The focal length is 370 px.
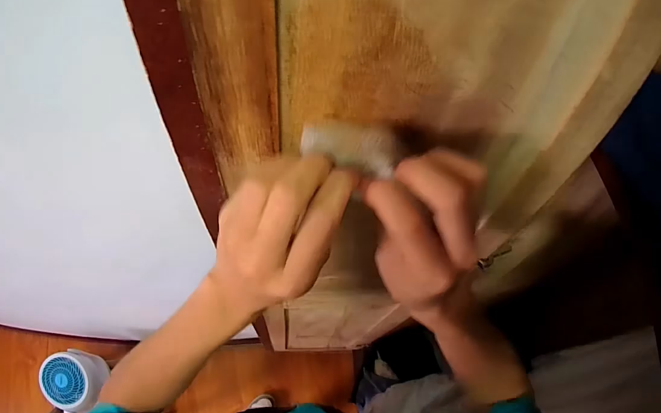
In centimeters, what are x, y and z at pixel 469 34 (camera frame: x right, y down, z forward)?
(8.2, -9.2, 18.3)

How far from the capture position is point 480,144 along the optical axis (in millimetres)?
273

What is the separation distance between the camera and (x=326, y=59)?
0.639ft

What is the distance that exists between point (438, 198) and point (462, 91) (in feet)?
0.245

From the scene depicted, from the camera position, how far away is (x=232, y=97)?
206 mm

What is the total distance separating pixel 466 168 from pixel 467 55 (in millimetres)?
66

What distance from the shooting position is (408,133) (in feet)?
0.861

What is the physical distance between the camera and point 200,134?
0.232m

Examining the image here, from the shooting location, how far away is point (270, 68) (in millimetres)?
189

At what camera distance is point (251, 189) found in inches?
7.75

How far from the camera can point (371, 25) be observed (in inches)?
6.92

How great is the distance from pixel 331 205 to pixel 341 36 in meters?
0.092

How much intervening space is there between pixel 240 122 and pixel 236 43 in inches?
2.45

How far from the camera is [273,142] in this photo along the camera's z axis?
0.246 m

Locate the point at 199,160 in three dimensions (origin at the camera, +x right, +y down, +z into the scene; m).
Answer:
(-0.096, -0.032, 0.258)

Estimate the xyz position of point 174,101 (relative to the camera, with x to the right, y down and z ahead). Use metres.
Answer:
(-0.095, -0.062, 0.204)
